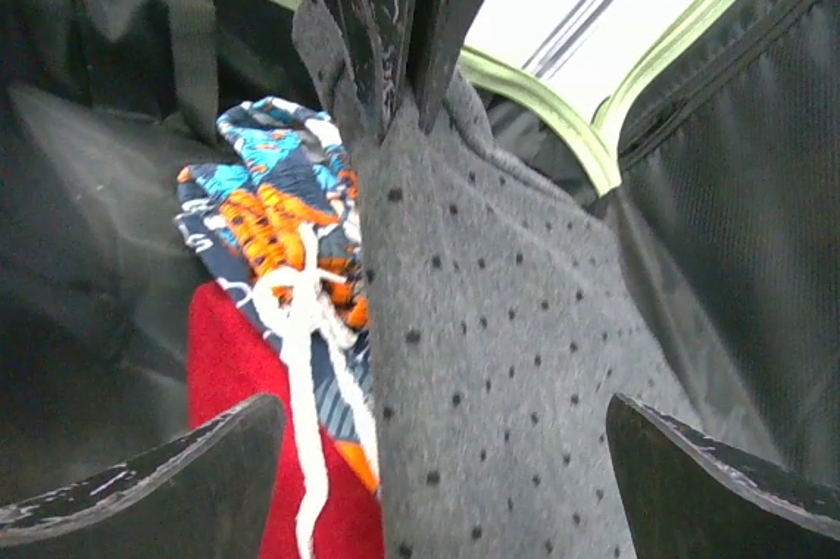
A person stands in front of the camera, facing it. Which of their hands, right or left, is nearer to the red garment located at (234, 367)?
Right.
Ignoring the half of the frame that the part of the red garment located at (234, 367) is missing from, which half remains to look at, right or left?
Left.
